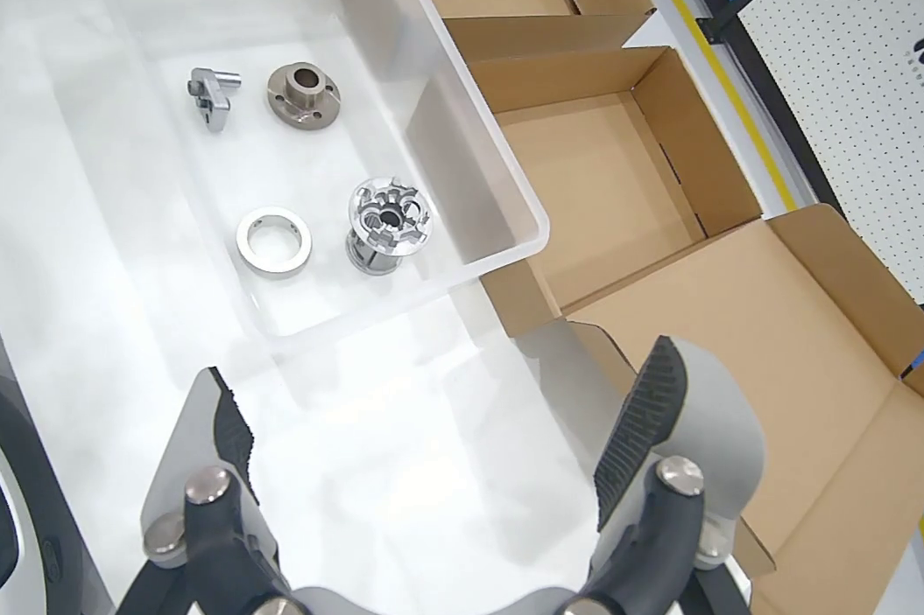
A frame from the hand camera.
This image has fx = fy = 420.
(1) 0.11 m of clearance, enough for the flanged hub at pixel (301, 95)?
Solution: yep
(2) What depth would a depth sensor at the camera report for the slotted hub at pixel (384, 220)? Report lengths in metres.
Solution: around 0.279 m
